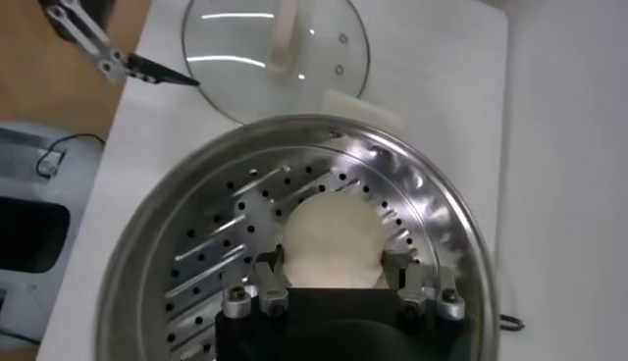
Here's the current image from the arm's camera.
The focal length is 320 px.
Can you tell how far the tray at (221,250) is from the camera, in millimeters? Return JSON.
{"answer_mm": 281}

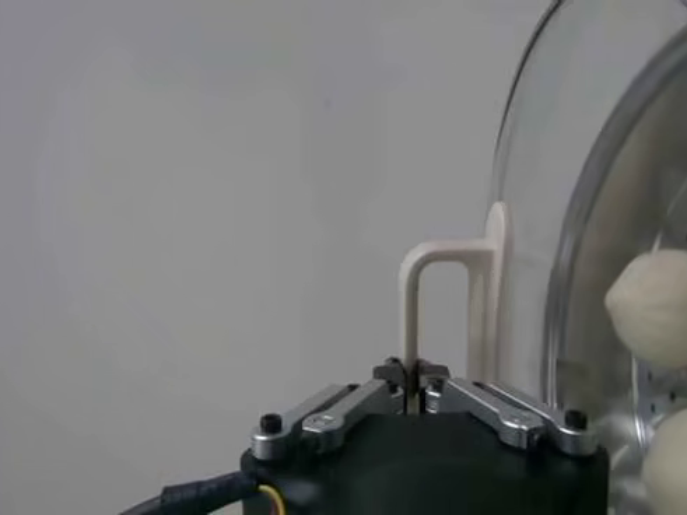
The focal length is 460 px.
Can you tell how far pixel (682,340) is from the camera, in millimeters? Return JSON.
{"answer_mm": 257}

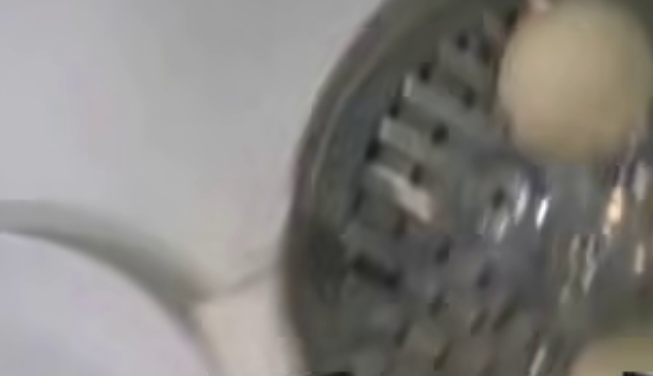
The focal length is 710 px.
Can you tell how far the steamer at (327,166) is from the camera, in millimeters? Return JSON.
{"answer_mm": 337}

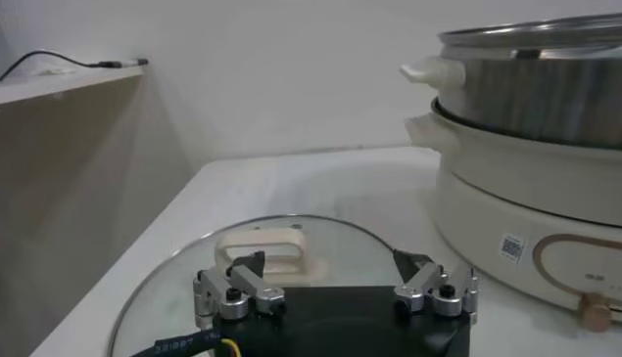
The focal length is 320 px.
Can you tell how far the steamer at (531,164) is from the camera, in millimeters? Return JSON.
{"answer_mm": 237}

